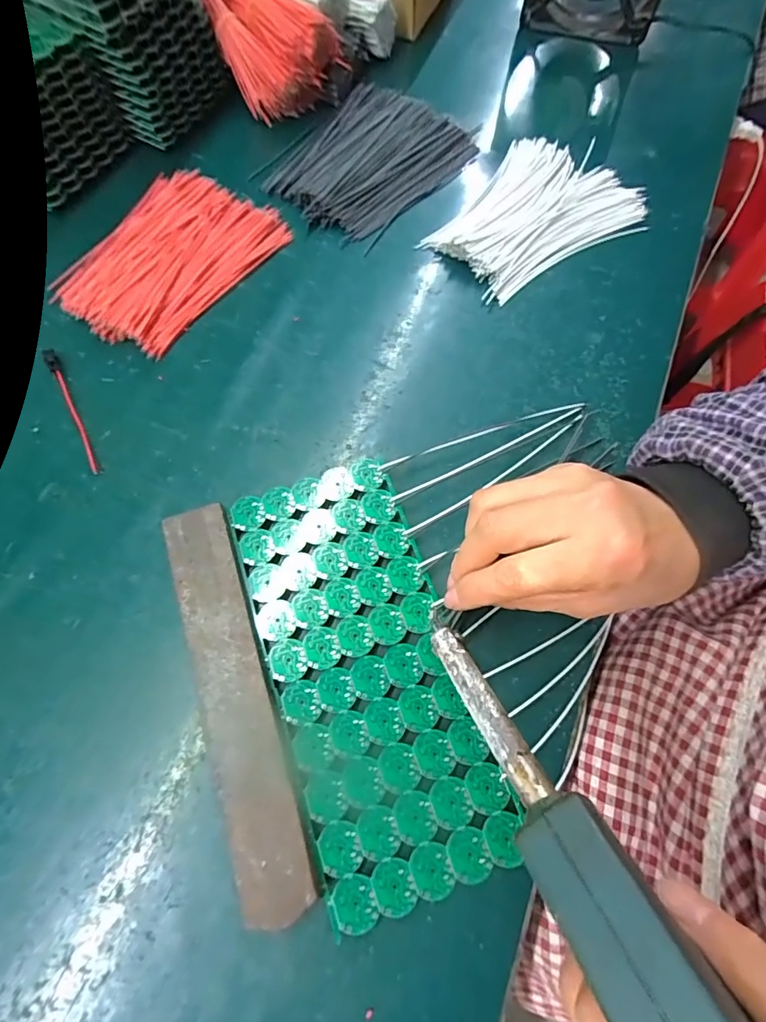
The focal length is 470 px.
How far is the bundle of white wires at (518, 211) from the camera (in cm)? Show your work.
Edge pixels: (608, 168), (484, 301)
Actual size ≈ 13.9 cm
Apparent size = √((608 - 484)² + (301 - 168)²) = 182 px
Depth = focal length · actual size / apparent size = 470 · 13.9 / 182 = 35.9 cm
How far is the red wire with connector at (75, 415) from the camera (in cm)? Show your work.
Edge pixels: (47, 349), (100, 472)
Actual size ≈ 8.9 cm
Apparent size = √((100 - 47)² + (472 - 349)²) = 134 px
Depth = focal length · actual size / apparent size = 470 · 8.9 / 134 = 31.2 cm
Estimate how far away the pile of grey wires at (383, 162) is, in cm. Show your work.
Edge pixels: (309, 223), (429, 105)
Actual size ≈ 13.9 cm
Apparent size = √((429 - 309)² + (223 - 105)²) = 168 px
Depth = focal length · actual size / apparent size = 470 · 13.9 / 168 = 38.9 cm
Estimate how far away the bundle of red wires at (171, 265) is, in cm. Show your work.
Edge pixels: (103, 340), (246, 199)
Actual size ≈ 14.9 cm
Apparent size = √((246 - 103)² + (340 - 199)²) = 201 px
Depth = focal length · actual size / apparent size = 470 · 14.9 / 201 = 34.8 cm
